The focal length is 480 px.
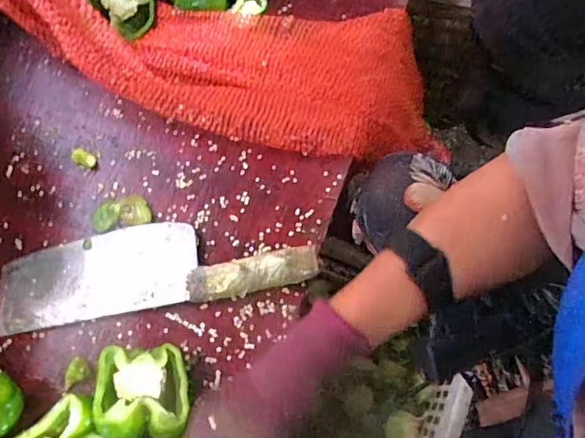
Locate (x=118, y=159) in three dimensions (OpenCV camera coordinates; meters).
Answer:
(-0.194, -0.066, 0.552)

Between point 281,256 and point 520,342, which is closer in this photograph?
point 520,342

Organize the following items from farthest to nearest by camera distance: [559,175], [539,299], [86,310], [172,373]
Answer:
1. [86,310]
2. [172,373]
3. [539,299]
4. [559,175]

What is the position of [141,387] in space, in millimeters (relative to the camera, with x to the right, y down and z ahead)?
(-132, 148, 418)

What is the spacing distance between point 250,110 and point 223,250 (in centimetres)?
15.6

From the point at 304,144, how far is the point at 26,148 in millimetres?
319

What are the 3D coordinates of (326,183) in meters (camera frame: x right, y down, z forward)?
(0.037, -0.038, 0.522)

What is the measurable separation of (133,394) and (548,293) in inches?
14.12

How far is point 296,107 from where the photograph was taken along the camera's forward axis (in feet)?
1.739

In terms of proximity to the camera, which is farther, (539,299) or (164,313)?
(164,313)

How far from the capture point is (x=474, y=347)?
402 mm

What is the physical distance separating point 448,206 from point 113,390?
12.57 inches

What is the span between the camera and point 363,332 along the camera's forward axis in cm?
32.2

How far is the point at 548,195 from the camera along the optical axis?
0.330 metres

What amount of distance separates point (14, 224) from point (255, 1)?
365 millimetres

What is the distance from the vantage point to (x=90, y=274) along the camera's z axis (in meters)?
0.498

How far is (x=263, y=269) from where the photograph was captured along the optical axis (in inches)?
18.07

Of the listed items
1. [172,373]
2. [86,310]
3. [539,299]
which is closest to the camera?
[539,299]

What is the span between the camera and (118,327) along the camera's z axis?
0.478 m

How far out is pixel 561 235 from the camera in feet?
1.089

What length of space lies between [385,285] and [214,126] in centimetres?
29.3

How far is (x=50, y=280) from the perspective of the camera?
503mm
